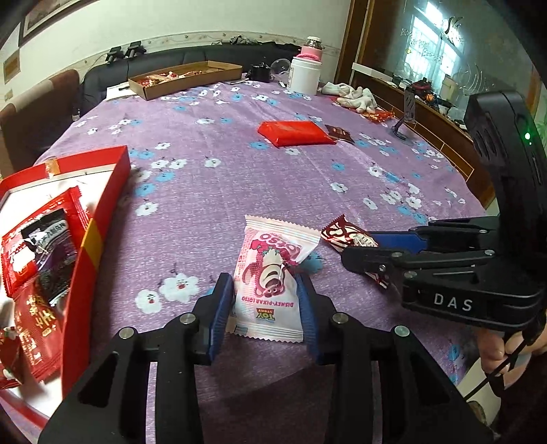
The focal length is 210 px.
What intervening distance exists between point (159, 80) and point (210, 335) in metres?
0.605

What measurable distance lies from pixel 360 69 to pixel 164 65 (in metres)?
1.346

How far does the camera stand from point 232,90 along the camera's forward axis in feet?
1.407

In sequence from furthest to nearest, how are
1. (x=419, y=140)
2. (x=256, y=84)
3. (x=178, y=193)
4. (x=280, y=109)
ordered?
(x=256, y=84)
(x=419, y=140)
(x=280, y=109)
(x=178, y=193)

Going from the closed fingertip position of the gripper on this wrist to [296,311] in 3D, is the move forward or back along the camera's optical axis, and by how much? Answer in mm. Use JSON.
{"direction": "back", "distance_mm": 24}

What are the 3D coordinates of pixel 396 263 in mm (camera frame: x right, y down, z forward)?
(76, 22, 101)

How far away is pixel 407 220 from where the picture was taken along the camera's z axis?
0.671ft

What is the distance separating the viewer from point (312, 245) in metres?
0.119

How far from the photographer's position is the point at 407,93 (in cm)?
33.6

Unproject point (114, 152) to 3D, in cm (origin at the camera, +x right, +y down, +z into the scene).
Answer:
(-16.3, -7.9, 18.0)

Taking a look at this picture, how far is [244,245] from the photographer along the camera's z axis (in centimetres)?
12.4

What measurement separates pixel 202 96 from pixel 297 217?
0.382m

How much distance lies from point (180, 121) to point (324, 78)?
5.612 ft

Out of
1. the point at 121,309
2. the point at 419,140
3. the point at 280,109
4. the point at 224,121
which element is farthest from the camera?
the point at 419,140

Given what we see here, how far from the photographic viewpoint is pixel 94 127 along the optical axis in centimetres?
27.2

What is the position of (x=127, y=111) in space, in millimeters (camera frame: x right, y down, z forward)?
(-284, -236, 324)

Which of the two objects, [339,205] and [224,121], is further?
[224,121]

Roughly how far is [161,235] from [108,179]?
6.9cm

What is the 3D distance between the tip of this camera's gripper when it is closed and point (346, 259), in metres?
0.066

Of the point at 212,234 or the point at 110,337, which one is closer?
the point at 110,337

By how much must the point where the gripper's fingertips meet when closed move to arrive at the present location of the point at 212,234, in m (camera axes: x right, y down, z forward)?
(-0.040, -0.027, 0.031)

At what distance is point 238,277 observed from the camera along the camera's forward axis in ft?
0.369

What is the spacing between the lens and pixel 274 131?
0.876ft

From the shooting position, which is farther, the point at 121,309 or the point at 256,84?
the point at 256,84

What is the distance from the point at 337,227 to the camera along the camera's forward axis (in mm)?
164

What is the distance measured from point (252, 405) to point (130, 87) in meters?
0.750

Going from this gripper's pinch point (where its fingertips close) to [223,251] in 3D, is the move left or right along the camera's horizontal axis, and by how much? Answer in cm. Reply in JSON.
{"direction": "left", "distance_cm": 2.9}
